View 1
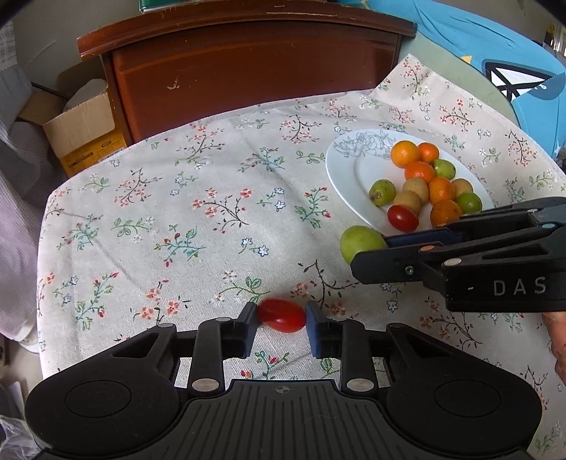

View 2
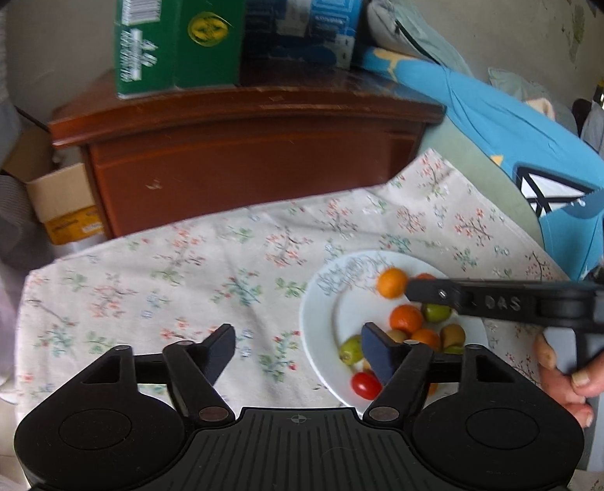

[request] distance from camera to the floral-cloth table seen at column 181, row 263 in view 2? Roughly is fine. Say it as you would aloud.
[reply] Thirty centimetres.
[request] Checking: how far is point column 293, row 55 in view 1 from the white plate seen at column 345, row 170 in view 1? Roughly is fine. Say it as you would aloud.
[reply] Nineteen centimetres.
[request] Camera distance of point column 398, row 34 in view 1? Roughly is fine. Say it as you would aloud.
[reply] Thirty-one centimetres.
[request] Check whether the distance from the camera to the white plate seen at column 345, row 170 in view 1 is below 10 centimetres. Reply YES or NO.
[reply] NO.
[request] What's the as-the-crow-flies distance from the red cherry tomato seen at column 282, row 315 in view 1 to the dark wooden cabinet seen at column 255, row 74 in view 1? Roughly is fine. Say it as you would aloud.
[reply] Twenty-nine centimetres.
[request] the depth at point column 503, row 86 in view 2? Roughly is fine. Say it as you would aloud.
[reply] Seventy-three centimetres.
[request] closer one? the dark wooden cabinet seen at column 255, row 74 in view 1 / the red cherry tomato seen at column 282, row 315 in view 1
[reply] The red cherry tomato.
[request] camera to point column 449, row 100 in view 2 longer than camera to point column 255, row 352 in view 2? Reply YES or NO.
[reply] YES.
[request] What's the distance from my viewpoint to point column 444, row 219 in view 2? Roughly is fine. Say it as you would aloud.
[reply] Forty centimetres.
